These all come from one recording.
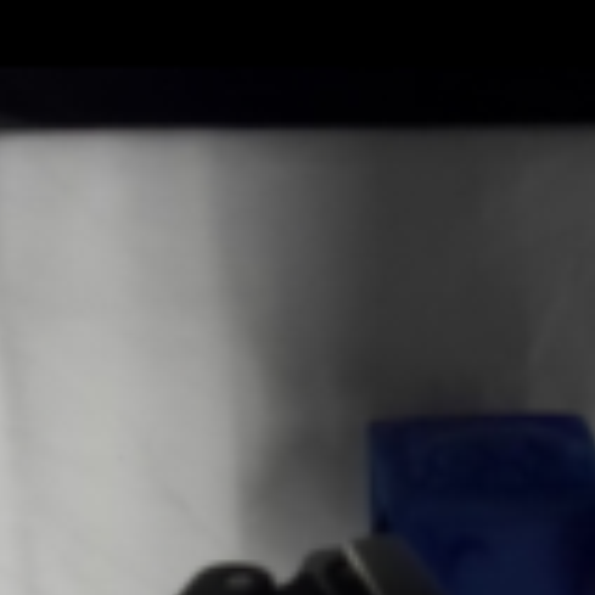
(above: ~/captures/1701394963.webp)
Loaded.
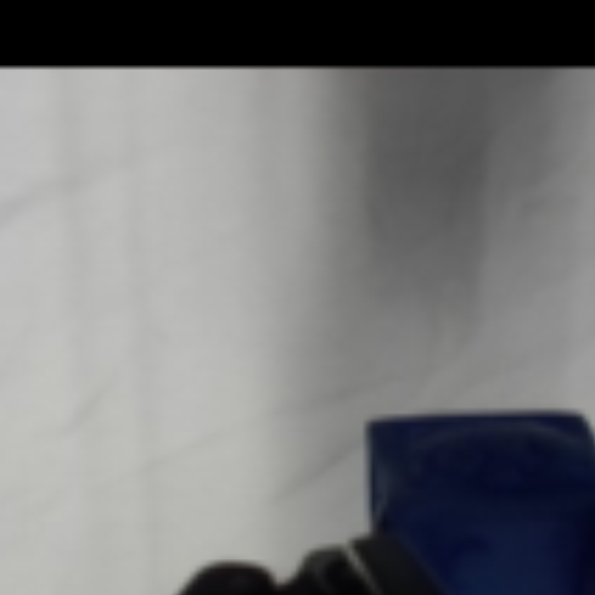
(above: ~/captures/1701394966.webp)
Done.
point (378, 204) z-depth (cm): 38.8
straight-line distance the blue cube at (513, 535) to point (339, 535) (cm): 29.7
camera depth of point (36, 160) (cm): 40.4
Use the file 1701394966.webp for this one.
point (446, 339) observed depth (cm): 38.7
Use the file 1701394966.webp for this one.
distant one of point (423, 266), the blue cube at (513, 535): point (423, 266)
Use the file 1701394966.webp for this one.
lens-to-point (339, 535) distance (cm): 39.6
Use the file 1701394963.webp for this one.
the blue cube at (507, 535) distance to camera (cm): 11.8
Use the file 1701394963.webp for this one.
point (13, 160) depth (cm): 19.1
